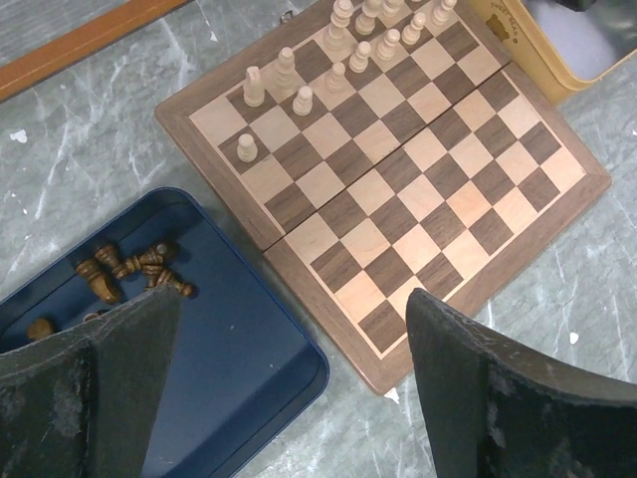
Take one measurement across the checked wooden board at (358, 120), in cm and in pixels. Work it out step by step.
Physical size: about 28.6 cm
Opposite edges: (281, 26), (496, 290)
Size in pixels = sqrt((496 - 281)^2 + (290 - 26)^2) = 340 px
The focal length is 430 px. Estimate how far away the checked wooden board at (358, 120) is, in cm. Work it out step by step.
Depth = focal length * physical size / size in pixels = 430 * 28.6 / 340 = 36.2 cm
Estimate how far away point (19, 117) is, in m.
0.347
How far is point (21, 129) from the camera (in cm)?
34.6
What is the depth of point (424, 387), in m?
0.124
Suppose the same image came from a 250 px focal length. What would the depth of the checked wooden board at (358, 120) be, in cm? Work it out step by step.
Depth = focal length * physical size / size in pixels = 250 * 28.6 / 340 = 21.0 cm
